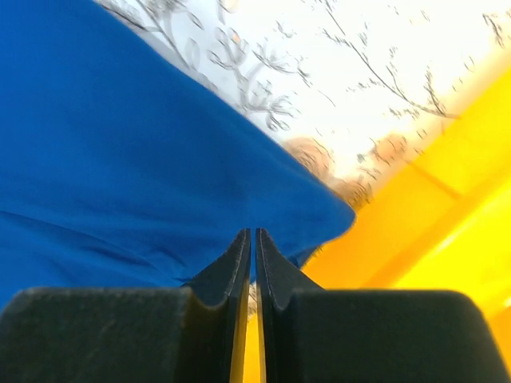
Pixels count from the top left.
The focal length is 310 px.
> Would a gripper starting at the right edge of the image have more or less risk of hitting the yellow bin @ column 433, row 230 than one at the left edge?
more
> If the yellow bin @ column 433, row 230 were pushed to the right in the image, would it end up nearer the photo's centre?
no
